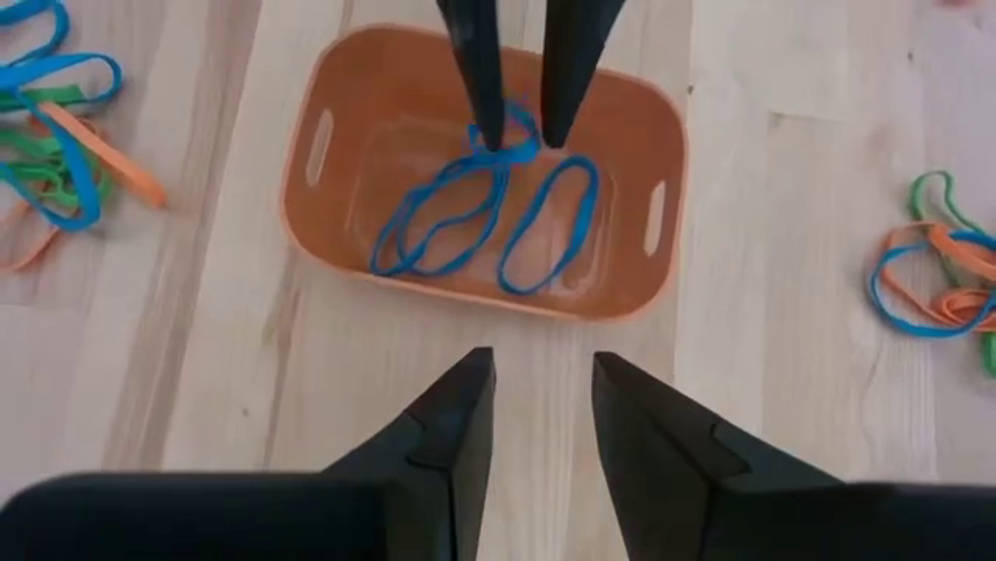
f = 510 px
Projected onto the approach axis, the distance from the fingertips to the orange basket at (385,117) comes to 0.17 meters.
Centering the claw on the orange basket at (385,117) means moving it 0.07 meters to the left and 0.05 meters up.
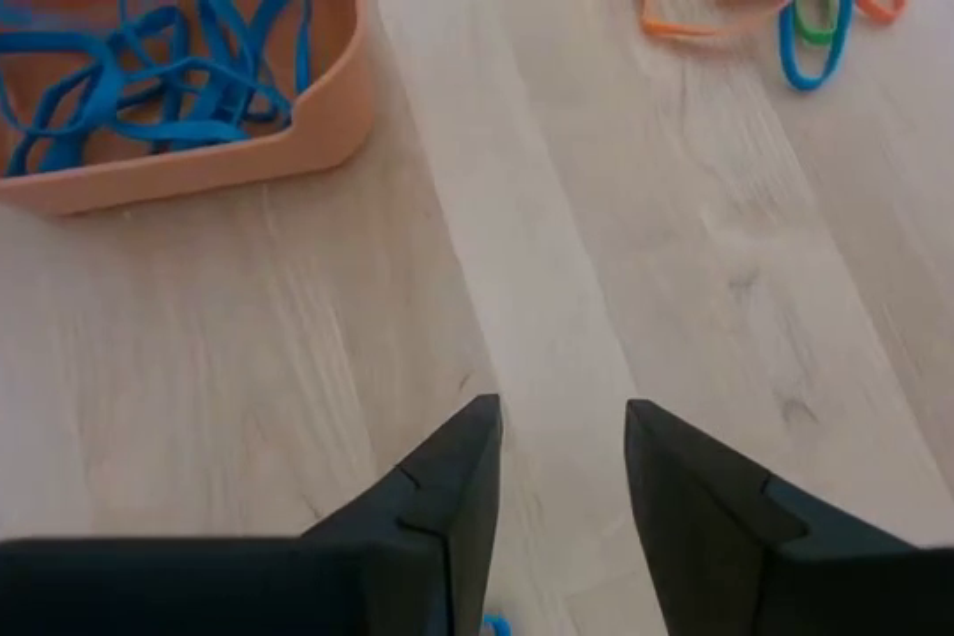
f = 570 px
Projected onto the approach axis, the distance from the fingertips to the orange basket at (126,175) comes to 0.09 meters.
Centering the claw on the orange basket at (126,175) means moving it 0.13 meters to the left and 0.04 meters up.
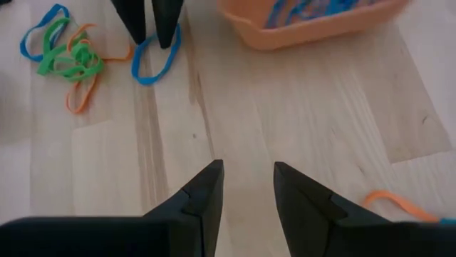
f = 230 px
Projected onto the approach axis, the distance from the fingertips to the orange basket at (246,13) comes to 0.16 meters.
